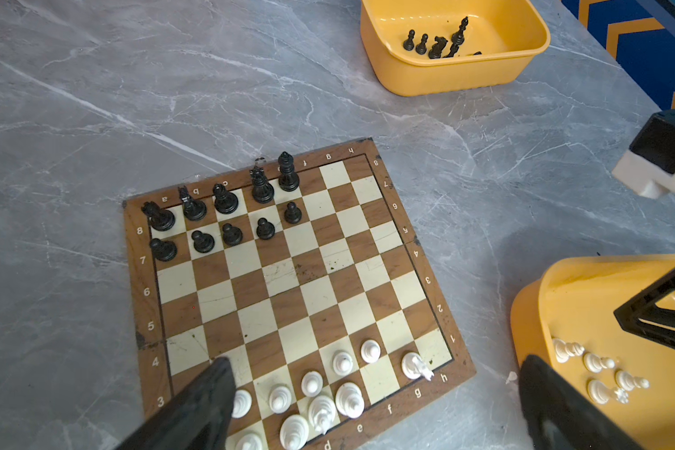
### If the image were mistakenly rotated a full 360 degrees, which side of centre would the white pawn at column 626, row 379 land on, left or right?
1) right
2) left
1) right

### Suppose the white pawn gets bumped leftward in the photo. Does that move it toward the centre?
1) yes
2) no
1) yes

